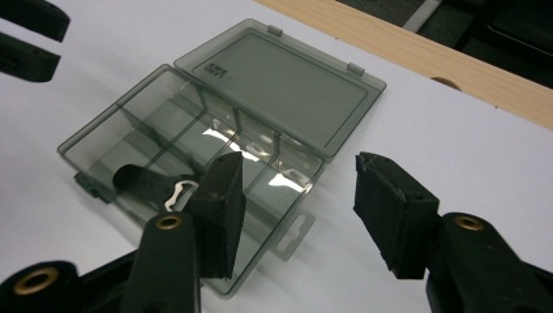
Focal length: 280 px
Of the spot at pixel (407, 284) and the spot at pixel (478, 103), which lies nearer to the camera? The closer one is the spot at pixel (407, 284).
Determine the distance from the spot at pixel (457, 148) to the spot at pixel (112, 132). My estimate is 34.7 cm.
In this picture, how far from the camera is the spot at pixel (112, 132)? The camera is 28.0 cm from the spot at pixel (112, 132).
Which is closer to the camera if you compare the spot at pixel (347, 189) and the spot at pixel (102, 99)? The spot at pixel (347, 189), I think.
